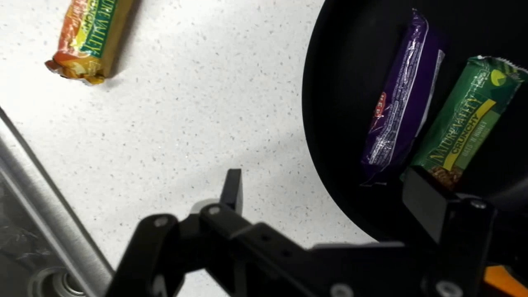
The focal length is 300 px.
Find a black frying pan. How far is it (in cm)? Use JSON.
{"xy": [338, 123], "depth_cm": 27.1}
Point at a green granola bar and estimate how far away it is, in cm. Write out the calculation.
Pixel: (464, 119)
Endpoints: (445, 103), (490, 131)
Span in pixels = √((490 - 445)² + (131 - 103)²) = 53 px
Actual span ≈ 4.3 cm
Distance = focal length × actual span / span in pixels = 300 × 4.3 / 53 = 24.3 cm
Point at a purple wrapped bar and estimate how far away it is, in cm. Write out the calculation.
Pixel: (401, 102)
Endpoints: (374, 182), (430, 34)
Span in pixels = √((430 - 374)² + (182 - 34)²) = 158 px
Actual span ≈ 12.7 cm
Distance = focal length × actual span / span in pixels = 300 × 12.7 / 158 = 24.1 cm
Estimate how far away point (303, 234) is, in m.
0.310
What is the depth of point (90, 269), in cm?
32.9
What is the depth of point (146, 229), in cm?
10.1
